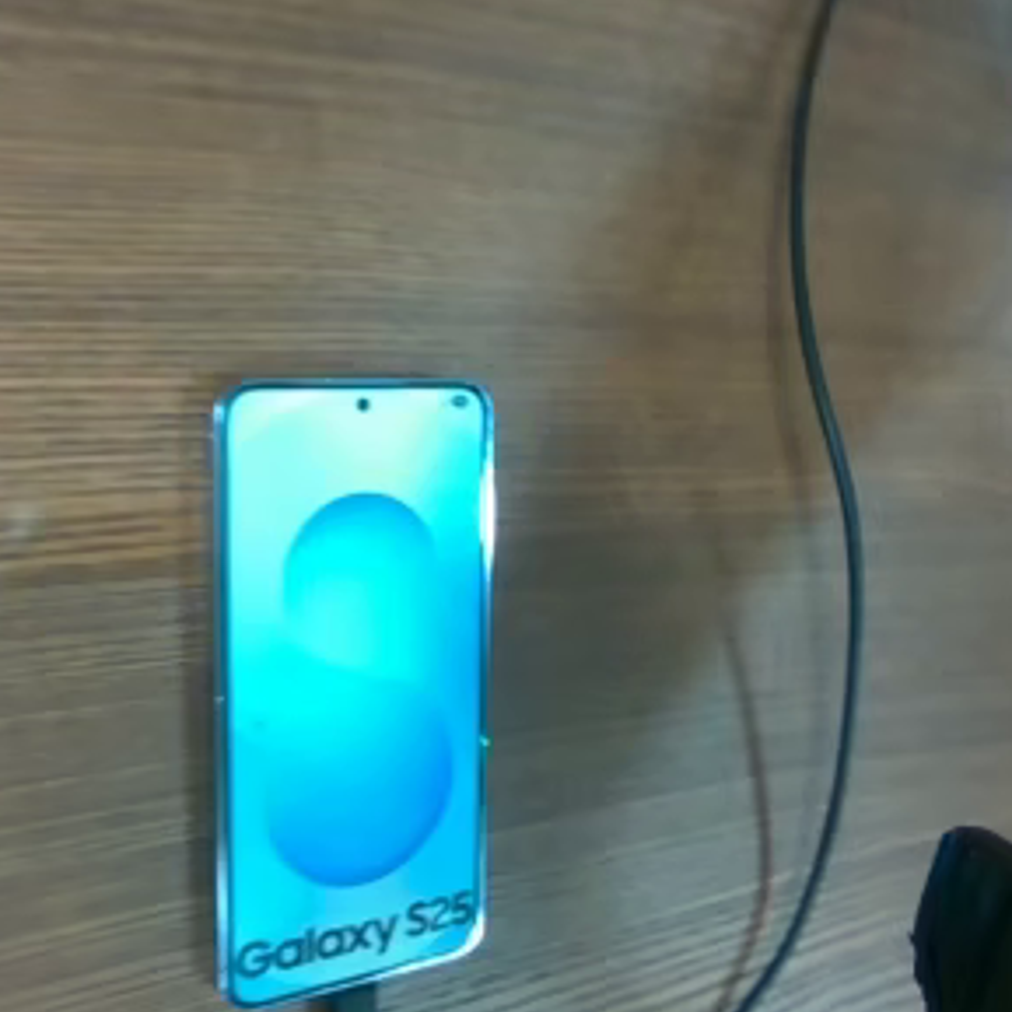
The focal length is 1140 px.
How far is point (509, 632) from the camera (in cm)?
29.4
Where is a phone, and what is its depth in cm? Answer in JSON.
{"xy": [355, 460], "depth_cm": 25.9}
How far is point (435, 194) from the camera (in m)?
0.27
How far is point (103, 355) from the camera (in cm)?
23.8
